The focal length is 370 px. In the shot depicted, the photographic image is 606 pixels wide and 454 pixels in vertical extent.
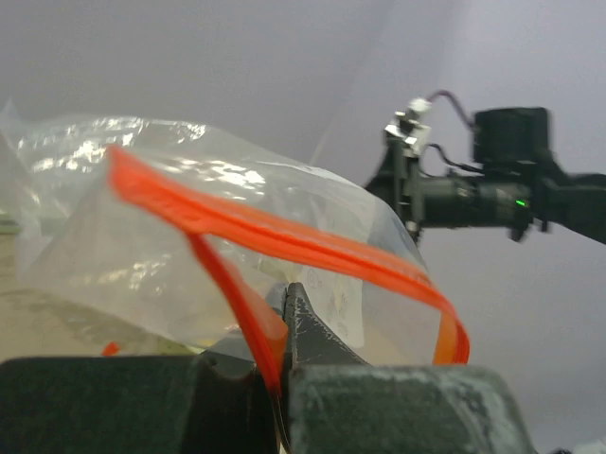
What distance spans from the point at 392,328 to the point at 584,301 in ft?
1.21

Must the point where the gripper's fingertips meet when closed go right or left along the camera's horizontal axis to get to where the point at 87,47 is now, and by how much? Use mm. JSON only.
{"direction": "left", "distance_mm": 308}

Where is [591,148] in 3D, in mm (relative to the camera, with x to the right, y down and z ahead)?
(450, -131, 577)

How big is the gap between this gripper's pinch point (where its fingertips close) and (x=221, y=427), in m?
0.10

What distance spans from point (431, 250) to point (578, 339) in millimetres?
303

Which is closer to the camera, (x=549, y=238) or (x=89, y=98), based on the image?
(x=89, y=98)

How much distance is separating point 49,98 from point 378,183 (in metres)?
0.49

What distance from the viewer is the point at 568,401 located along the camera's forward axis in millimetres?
658

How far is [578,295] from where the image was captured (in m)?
0.65

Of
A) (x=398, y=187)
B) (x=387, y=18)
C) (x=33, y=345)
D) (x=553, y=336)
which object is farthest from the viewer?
(x=387, y=18)

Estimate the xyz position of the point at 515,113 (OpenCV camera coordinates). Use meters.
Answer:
(0.204, -0.114, 0.357)

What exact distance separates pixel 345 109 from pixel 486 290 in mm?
537

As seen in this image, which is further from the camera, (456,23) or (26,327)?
(456,23)

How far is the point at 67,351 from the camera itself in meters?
0.40

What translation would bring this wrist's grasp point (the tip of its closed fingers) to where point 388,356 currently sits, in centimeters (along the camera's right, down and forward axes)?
(16.9, 22.6, 58.2)

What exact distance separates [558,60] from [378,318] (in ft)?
1.97

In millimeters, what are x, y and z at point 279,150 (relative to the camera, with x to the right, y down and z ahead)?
(-69, -195, 906)

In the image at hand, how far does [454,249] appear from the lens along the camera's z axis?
2.547 feet

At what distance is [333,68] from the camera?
86.2 cm

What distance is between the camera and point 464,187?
0.37 meters

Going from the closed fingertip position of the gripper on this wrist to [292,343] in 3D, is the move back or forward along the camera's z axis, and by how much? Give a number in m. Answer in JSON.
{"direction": "back", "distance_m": 0.062}

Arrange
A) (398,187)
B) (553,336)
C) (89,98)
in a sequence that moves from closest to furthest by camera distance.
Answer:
(398,187) → (89,98) → (553,336)

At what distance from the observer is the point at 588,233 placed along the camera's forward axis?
0.34m

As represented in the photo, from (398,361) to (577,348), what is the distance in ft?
1.04

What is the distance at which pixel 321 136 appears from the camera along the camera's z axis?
0.98 meters

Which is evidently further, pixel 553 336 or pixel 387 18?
pixel 387 18

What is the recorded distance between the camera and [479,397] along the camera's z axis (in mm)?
31
